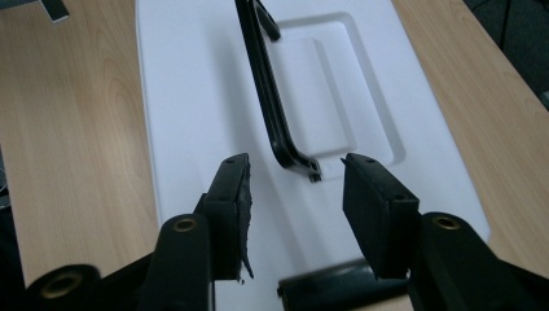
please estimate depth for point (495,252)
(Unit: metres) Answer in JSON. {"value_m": 0.289}
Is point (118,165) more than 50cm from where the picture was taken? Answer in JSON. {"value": false}
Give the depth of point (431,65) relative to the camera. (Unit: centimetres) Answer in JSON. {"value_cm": 35.7}
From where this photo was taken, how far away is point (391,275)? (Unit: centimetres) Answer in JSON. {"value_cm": 7.5}
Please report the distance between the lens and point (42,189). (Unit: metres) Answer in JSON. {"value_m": 0.290}
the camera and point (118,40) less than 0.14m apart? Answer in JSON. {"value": false}
